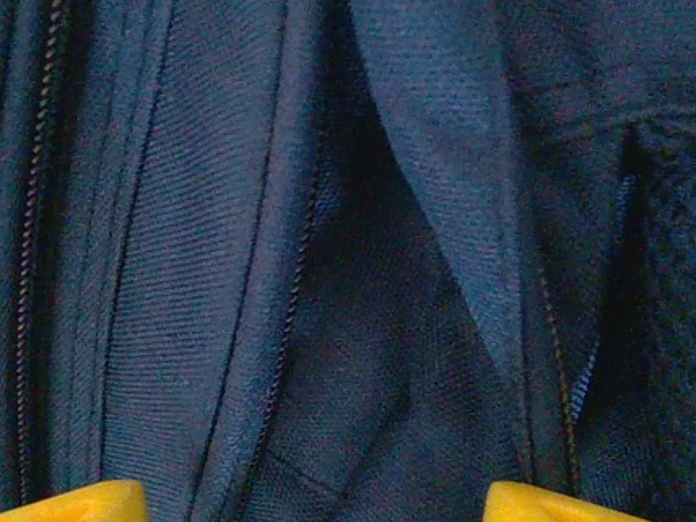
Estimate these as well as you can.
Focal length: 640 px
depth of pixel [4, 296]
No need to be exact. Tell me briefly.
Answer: Roughly 10 cm from the viewpoint.
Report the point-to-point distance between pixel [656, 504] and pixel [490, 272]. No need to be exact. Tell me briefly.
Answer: About 5 cm.
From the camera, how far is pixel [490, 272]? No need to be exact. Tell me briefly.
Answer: Around 8 cm.
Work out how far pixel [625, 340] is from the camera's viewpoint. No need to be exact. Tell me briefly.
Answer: Estimated at 10 cm.
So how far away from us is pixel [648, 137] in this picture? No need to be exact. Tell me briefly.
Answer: That's 9 cm.
